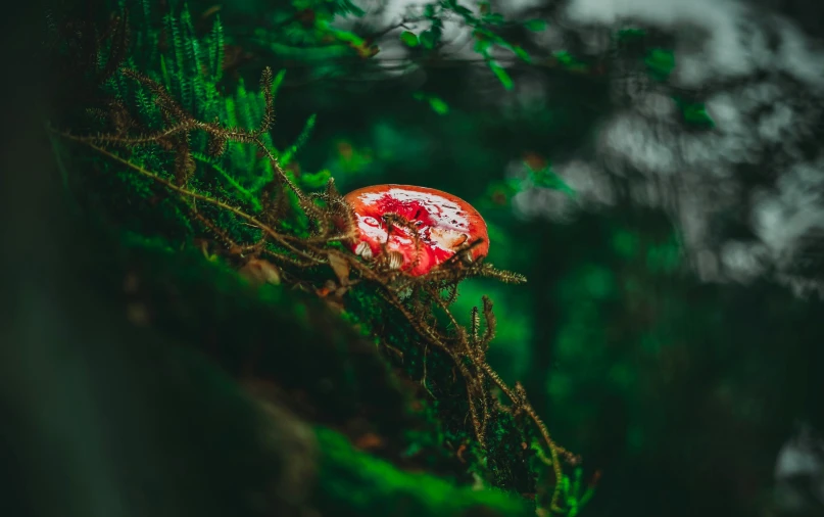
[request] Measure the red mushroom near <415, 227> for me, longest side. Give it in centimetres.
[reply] 7.3 centimetres.
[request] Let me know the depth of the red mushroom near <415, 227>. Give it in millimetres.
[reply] 327 millimetres.
